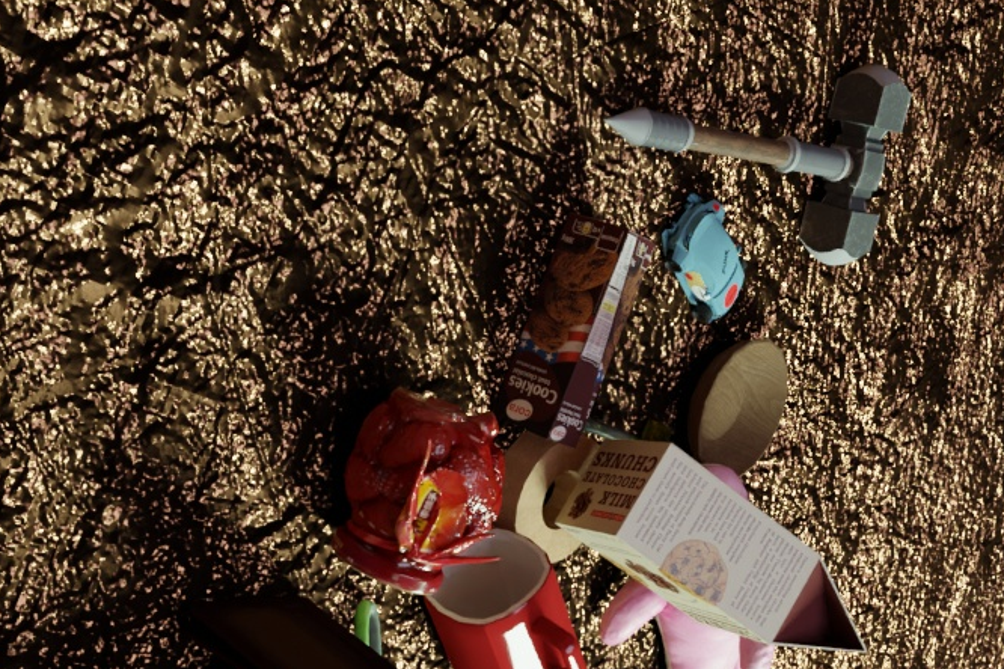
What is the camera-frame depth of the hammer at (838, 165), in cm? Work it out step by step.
Edges: (604, 123), (904, 123)
Real size across the line of sight ≈ 21.5 cm
Size in pixels = 904 - 604 = 300 px
Focal length ≈ 1380 px
Depth = focal length × real size / size in pixels = 1380 × 21.5 / 300 = 98.9 cm
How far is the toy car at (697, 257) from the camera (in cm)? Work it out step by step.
Edges: (686, 199), (727, 312)
Real size across the line of sight ≈ 8.7 cm
Size in pixels = √((727 - 686)² + (312 - 199)²) = 120 px
Depth = focal length × real size / size in pixels = 1380 × 8.7 / 120 = 100.0 cm
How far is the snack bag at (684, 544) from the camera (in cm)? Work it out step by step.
Edges: (582, 460), (862, 650)
Real size across the line of sight ≈ 23.1 cm
Size in pixels = √((862 - 582)² + (650 - 460)²) = 338 px
Depth = focal length × real size / size in pixels = 1380 × 23.1 / 338 = 94.3 cm
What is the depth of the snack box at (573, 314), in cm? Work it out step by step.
Edges: (616, 224), (534, 433)
Real size across the line of sight ≈ 14.5 cm
Size in pixels = √((616 - 534)² + (433 - 224)²) = 225 px
Depth = focal length × real size / size in pixels = 1380 × 14.5 / 225 = 88.9 cm
